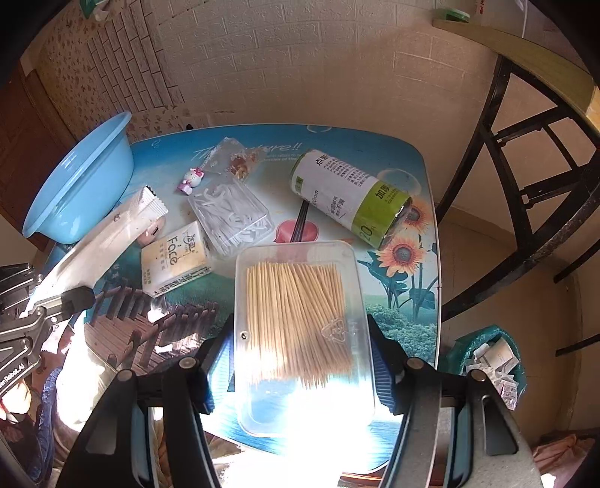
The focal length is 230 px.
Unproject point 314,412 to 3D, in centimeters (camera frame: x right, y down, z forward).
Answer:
(0.6, 7.0, 8.7)

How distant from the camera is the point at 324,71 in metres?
0.51

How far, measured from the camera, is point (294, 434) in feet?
0.27

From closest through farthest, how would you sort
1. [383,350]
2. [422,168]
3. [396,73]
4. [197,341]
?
[383,350] < [197,341] < [422,168] < [396,73]

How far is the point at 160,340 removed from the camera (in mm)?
157

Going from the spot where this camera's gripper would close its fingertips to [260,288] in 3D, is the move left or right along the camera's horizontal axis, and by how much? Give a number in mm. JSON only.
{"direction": "left", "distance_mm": 23}

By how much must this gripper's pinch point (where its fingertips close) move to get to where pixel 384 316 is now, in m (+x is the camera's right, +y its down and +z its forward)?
(0.060, 0.006, 0.026)

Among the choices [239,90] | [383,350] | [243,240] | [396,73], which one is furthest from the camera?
[239,90]

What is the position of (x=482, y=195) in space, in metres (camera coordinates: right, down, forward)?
(0.671, -0.233, 0.628)

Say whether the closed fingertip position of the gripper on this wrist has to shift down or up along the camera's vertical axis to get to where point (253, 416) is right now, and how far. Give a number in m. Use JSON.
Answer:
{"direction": "down", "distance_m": 0.036}

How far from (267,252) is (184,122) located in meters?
1.07

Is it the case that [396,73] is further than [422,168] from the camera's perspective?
Yes

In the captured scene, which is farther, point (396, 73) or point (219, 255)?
point (396, 73)

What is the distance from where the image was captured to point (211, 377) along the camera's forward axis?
0.231ft

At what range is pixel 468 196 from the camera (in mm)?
669

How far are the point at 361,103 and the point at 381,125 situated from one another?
0.317 feet

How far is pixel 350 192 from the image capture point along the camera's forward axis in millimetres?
158

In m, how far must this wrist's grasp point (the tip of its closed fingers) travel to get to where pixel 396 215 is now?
0.09

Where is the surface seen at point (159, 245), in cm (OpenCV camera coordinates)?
(-12.6, -1.1, 17.7)

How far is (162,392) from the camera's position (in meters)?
0.06

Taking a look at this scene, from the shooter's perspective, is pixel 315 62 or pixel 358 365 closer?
pixel 358 365

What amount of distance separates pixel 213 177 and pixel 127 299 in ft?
0.55

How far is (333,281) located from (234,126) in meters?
0.32

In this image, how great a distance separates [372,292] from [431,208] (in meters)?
0.11

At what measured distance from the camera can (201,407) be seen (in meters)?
0.06

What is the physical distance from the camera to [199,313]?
0.551 feet

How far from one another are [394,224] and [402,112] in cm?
61.6
